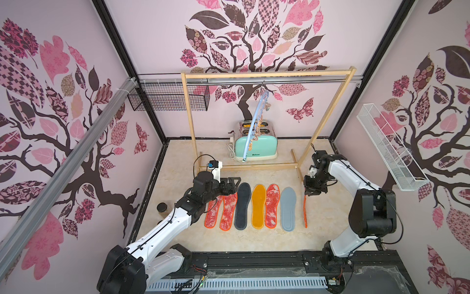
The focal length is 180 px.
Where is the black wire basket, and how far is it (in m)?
(162, 100), 1.076 m
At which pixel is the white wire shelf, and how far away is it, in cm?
(404, 169), 68.2 cm
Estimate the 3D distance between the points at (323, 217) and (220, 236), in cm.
51.4
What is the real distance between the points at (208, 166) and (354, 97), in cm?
91.3
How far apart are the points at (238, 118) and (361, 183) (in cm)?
74.5
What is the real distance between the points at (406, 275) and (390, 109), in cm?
70.5
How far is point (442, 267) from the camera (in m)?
0.61
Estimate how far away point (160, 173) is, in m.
1.06
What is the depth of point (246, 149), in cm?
65.1
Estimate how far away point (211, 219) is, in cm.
87.9
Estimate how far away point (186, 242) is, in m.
0.82
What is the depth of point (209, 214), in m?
0.89
